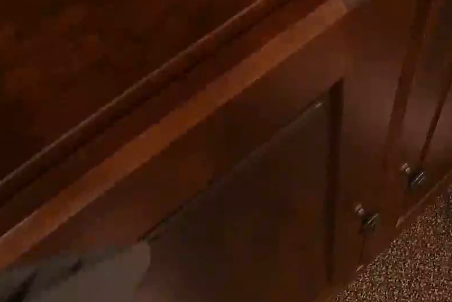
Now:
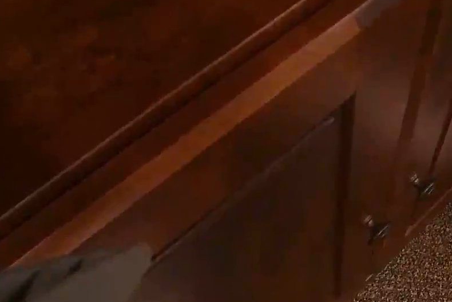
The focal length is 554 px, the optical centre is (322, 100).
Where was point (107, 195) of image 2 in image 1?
[87, 175]
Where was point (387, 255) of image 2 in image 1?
[377, 245]
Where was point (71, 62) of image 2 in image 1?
[53, 41]
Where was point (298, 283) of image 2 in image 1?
[287, 271]
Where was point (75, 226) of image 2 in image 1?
[55, 206]
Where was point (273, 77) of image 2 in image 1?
[258, 57]
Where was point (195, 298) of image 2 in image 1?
[181, 284]
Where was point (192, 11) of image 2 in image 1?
out of view
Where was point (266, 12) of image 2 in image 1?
out of view
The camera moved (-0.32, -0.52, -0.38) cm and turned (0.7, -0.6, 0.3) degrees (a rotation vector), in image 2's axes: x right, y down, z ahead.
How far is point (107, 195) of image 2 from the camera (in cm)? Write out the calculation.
In image 1: (87, 175)
Lens distortion: small
Corrected for the turn = (87, 175) rotated by (-0.7, 0.6, -0.3) degrees = (94, 183)
Shift in x = 94 − 107 = -13 px
Pixels from centre = 94 − 322 = -228 px
Depth = (focal length × move right − pixels from centre × move ahead) / shift = (554 × (-0.32) − (-228) × (-0.38)) / (-13) = (-177.28 − 86.64) / (-13) = -263.92 / (-13) = 20.3 cm
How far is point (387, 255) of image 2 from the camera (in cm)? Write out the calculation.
In image 1: (377, 245)
Lens distortion: small
Corrected for the turn = (377, 245) rotated by (-0.7, 0.6, -0.3) degrees = (384, 252)
Shift in x = 384 − 387 = -3 px, too small to triangulate
Estimated depth ≈ 76.4 cm
